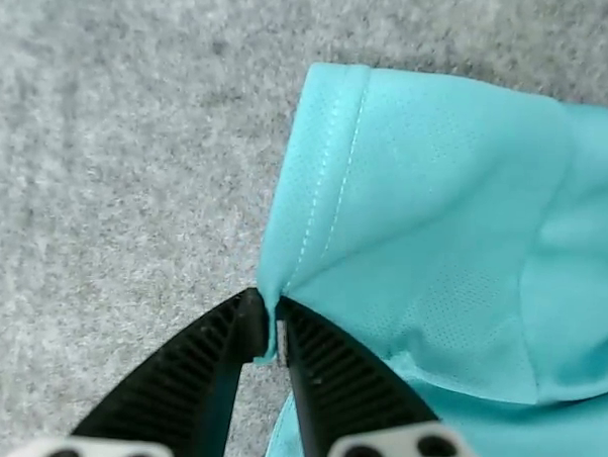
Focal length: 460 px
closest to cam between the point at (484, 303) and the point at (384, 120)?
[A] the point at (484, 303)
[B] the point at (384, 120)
B
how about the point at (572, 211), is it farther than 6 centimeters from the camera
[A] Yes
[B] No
A
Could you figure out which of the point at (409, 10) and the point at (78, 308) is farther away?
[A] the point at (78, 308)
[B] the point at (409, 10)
A
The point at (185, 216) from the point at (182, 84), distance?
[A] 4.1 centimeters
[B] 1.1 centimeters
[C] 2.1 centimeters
A
